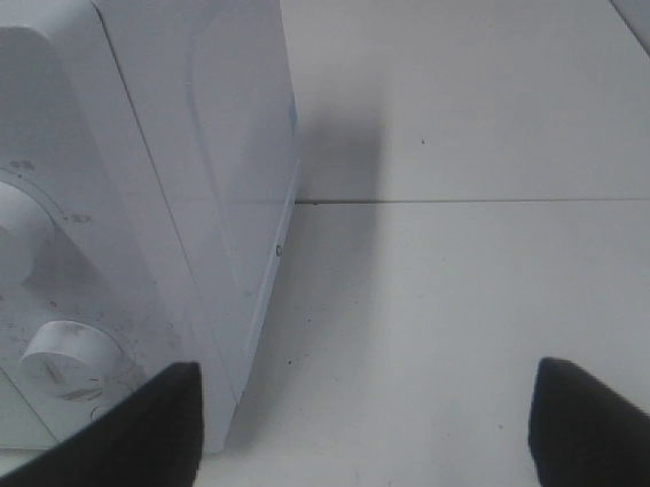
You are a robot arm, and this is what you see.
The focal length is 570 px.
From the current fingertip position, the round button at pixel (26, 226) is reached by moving 116 mm to the left, 9 mm up and 92 mm forward.
